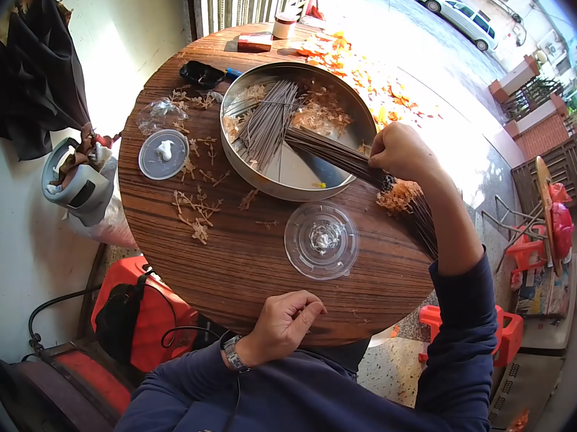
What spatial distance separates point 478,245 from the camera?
0.224 metres

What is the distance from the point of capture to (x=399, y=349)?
106.0cm

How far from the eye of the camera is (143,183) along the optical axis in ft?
1.145

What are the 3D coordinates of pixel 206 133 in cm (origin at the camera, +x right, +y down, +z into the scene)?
(-15.4, -15.7, 39.0)

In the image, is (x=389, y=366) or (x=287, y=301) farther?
(x=389, y=366)

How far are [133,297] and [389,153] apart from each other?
2.187ft

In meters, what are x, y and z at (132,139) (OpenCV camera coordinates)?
(-0.310, -0.155, 0.356)

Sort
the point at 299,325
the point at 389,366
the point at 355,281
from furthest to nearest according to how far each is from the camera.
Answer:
1. the point at 389,366
2. the point at 355,281
3. the point at 299,325

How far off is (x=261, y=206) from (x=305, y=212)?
78 mm

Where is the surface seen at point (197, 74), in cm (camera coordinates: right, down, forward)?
(-20.2, -31.9, 40.6)

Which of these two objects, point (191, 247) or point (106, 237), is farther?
point (106, 237)

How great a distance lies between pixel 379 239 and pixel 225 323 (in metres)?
0.326

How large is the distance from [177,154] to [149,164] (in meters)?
0.058

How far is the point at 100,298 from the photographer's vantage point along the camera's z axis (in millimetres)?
469

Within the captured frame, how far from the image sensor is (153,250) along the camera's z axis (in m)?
0.331

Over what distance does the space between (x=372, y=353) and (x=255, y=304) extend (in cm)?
106.5

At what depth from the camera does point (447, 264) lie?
25.6 cm

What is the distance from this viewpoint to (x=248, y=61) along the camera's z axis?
0.455 meters

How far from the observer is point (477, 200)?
1.434 meters

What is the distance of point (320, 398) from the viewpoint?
25.2 centimetres

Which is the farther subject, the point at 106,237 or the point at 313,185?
the point at 106,237

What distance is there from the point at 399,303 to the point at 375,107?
46.0 centimetres

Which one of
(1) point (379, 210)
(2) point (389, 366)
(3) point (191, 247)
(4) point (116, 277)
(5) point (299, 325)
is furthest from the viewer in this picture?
(2) point (389, 366)
